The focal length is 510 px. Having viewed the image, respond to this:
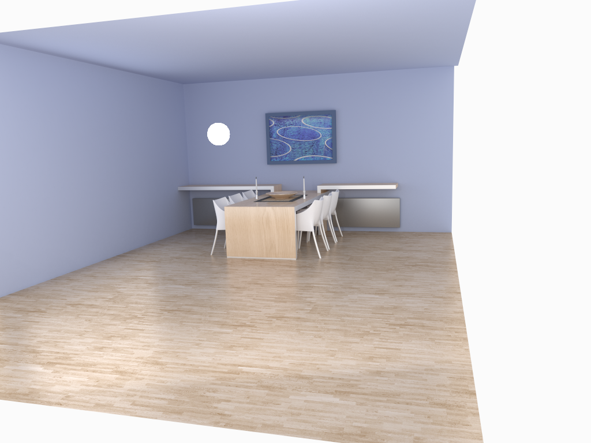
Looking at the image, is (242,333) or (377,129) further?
(377,129)

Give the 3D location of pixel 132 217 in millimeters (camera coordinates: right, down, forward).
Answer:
(-2516, -67, 7898)

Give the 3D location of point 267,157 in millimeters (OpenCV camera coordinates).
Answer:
(-500, -1149, 9141)

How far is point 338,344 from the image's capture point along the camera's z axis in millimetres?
3953

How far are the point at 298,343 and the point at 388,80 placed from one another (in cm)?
576

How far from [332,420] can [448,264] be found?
12.9 ft

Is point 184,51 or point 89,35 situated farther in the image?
point 184,51

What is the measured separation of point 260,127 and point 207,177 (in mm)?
1404

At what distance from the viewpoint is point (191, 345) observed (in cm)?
401

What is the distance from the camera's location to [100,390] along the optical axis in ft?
10.8

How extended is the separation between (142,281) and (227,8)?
128 inches

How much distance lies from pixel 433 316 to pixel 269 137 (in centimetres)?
539

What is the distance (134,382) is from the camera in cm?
341

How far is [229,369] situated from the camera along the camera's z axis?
356cm

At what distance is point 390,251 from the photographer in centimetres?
720

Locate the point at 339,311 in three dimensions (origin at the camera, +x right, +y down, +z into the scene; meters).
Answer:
(0.41, 0.83, 4.71)

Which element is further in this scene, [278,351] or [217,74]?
[217,74]

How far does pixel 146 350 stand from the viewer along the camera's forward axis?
12.9 feet

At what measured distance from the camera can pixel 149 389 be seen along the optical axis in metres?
3.30

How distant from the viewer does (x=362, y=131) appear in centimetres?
870

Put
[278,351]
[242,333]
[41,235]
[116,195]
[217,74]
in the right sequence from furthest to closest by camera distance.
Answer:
1. [217,74]
2. [116,195]
3. [41,235]
4. [242,333]
5. [278,351]

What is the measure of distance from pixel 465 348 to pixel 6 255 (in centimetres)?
480

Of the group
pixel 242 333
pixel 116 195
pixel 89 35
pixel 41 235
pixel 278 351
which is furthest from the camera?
pixel 116 195
